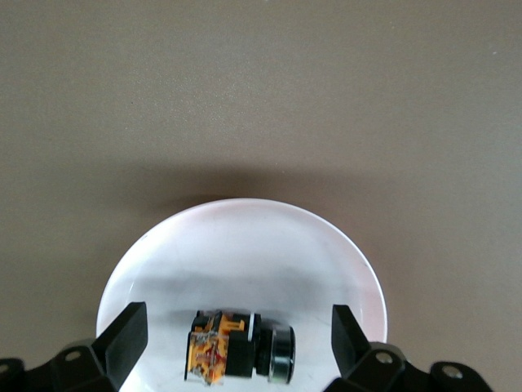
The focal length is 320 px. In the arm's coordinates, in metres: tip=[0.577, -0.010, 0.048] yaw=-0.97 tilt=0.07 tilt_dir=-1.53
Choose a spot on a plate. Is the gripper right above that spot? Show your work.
Plate: at (267, 257)
Going straight down, the gripper lands at: (241, 276)
Error right in the picture ≈ 0.018 m
Error up in the picture ≈ 0.013 m
Picture right, in the arm's axes = (cos(yaw), sin(yaw)) = (cos(-0.97), sin(-0.97)) = (0.565, -0.825)
Picture up, in the arm's axes = (-sin(yaw), cos(yaw)) = (0.825, 0.565)
Move = error right * picture right + error up * picture up = 0.018 * (0.565, -0.825) + 0.013 * (0.825, 0.565) = (0.021, -0.008) m
Target = tip + move = (0.577, -0.010) + (0.021, -0.008) = (0.598, -0.018) m
Length of the move = sqrt(0.021^2 + (-0.008)^2) = 0.022 m
Lined up (within 0.02 m)? 0.022 >= 0.02, so no
